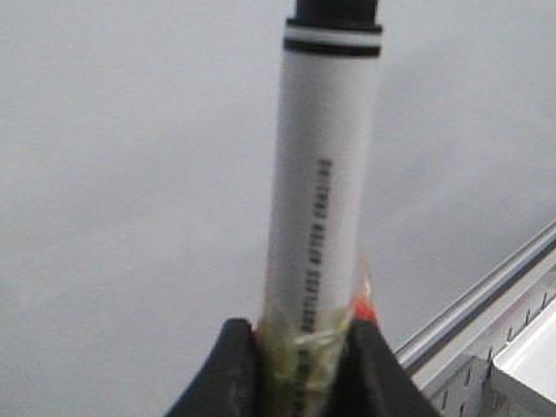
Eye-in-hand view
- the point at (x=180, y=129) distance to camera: 23.8 cm.
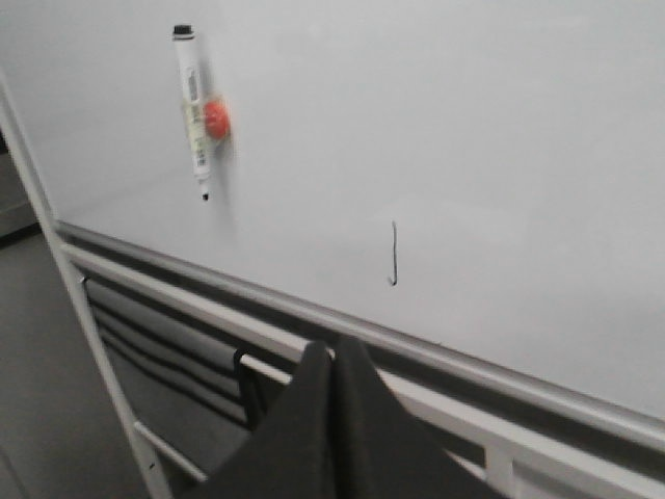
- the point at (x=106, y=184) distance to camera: 59.0 cm.
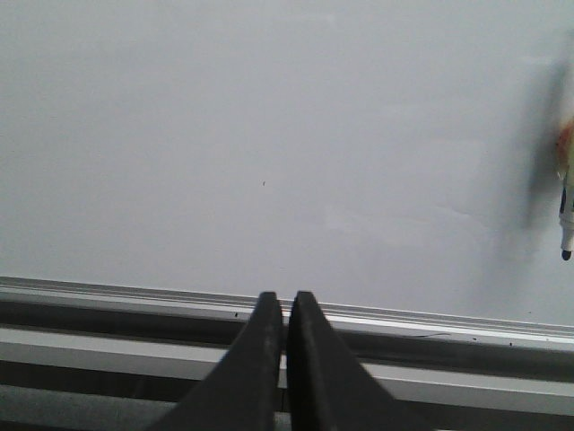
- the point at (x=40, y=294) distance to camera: 31.5 cm.
